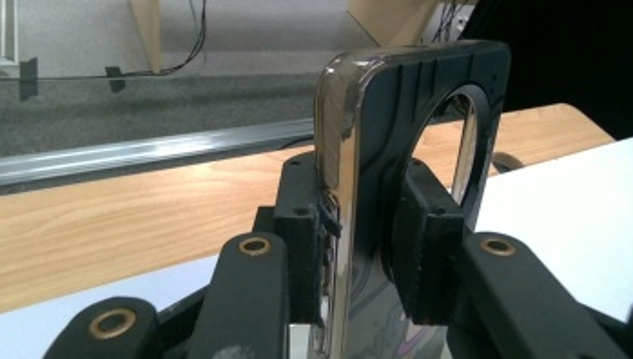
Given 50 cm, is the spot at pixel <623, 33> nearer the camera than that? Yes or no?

no

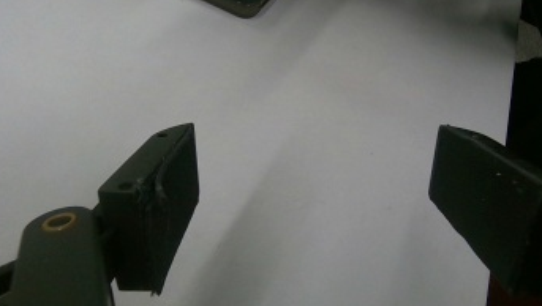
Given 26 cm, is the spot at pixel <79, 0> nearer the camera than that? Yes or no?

yes

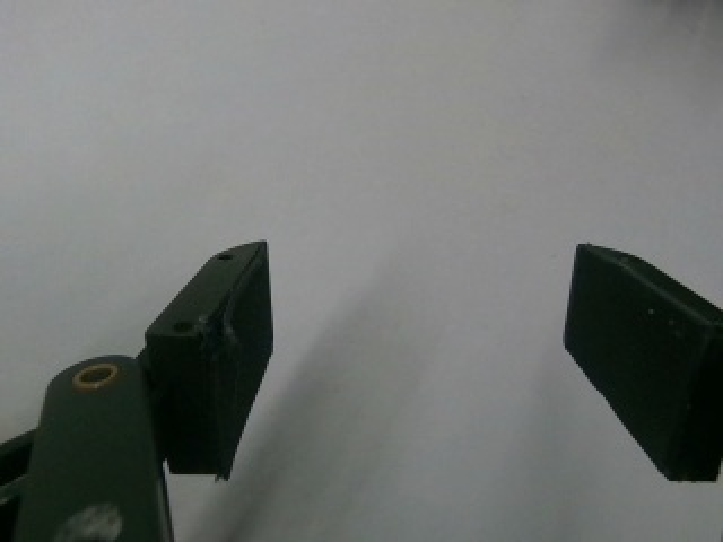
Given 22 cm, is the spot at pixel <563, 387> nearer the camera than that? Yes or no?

yes

